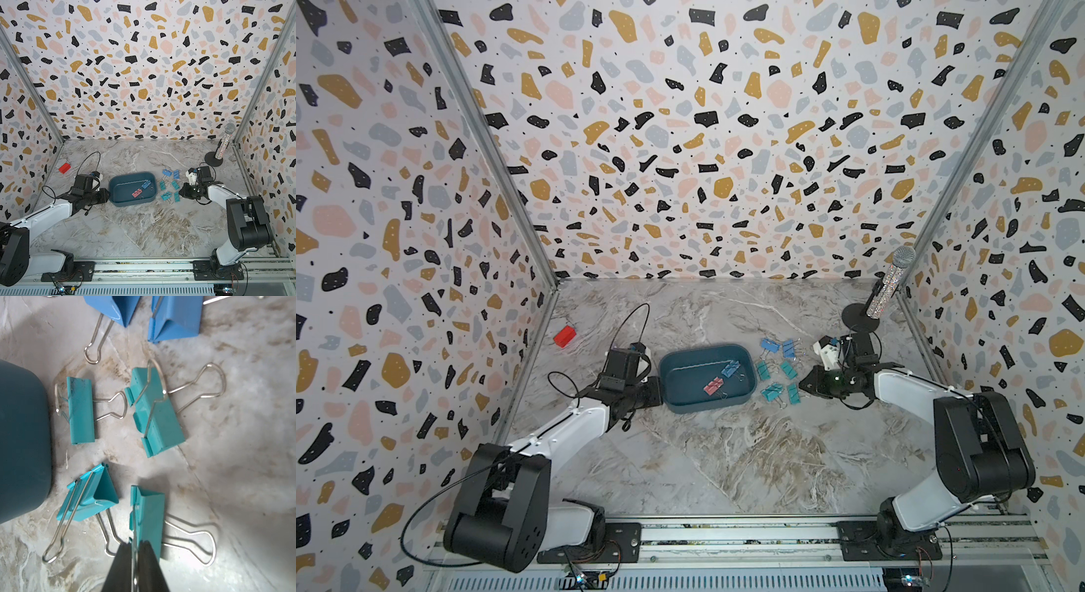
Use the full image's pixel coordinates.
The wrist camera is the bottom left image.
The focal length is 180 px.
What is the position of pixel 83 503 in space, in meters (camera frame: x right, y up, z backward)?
(-0.047, -0.040, -0.132)

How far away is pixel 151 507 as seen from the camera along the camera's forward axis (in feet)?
0.39

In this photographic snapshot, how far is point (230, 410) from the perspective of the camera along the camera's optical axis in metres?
0.11

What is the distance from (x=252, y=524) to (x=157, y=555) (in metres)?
0.06

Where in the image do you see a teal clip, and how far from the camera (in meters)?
(149, 518), 0.117 meters

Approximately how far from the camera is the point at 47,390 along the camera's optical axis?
19.3 cm

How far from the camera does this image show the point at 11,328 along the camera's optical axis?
0.23 meters

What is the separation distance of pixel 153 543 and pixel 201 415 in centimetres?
8.3

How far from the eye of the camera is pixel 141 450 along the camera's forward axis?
0.14m

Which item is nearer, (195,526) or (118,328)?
(195,526)

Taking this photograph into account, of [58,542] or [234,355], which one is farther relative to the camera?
[58,542]

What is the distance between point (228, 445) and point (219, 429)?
0.01 m

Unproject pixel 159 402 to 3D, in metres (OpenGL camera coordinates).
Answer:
(0.006, 0.024, -0.116)

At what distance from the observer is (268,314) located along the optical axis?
99 mm

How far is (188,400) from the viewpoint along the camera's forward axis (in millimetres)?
120

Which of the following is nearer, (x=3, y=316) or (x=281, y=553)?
(x=281, y=553)

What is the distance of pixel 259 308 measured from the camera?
0.10 meters

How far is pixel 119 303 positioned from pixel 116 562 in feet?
0.48
